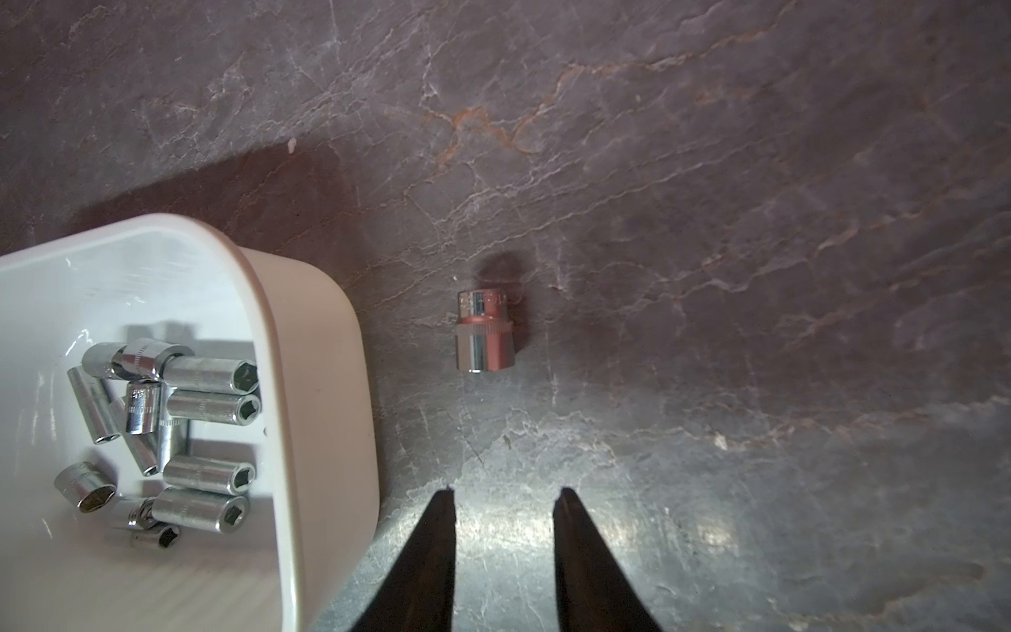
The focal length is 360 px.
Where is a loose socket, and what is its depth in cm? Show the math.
Location: (484, 337)
Edges: (455, 332), (513, 328)
Apparent size = √((513 − 455)² + (332 − 328)²) = 58 px
Physical size ≈ 2.3 cm
Depth = focal length × physical size / apparent size = 360 × 2.3 / 58 = 14.3 cm
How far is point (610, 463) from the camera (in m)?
0.144
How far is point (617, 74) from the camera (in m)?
0.141
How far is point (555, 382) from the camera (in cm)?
14.9
